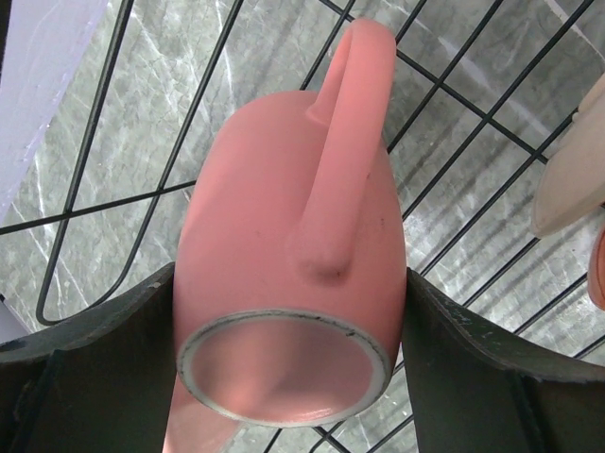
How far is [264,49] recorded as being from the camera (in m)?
0.230

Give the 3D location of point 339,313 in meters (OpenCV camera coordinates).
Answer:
(0.009, 0.021, 0.096)

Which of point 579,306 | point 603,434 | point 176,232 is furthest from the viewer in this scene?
point 176,232

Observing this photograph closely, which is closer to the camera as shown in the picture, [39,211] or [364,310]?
[364,310]

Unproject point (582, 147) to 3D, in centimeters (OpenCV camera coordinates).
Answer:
(6.2, -1.7, 8.8)

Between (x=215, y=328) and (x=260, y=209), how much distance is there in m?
0.032

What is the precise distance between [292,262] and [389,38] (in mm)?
72

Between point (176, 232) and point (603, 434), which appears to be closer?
point (603, 434)

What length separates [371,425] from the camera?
0.280 meters

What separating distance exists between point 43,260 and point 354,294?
0.380 meters

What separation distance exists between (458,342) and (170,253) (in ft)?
0.862

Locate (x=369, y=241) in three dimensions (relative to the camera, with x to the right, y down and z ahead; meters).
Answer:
(0.018, 0.004, 0.108)

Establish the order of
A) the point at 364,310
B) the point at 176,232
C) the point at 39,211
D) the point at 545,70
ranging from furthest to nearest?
the point at 39,211
the point at 176,232
the point at 545,70
the point at 364,310

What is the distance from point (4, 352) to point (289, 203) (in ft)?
0.217

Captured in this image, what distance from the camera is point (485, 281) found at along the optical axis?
0.217 meters

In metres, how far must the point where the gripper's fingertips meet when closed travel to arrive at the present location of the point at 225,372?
0.047

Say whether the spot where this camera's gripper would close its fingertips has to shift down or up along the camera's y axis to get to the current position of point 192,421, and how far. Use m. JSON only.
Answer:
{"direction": "down", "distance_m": 0.055}

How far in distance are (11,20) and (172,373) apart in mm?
245

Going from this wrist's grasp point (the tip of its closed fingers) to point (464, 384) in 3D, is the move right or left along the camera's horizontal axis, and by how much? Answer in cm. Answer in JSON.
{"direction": "right", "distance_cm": 3.4}

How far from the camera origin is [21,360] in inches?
2.51

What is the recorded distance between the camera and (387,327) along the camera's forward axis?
105mm

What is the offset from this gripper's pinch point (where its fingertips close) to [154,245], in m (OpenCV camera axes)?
(-0.111, -0.004, 0.166)

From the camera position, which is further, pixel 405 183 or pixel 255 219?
pixel 405 183

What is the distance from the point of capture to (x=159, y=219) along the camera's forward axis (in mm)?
305

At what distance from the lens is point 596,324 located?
0.200 meters

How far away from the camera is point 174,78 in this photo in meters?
0.261

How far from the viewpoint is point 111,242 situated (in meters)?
0.335
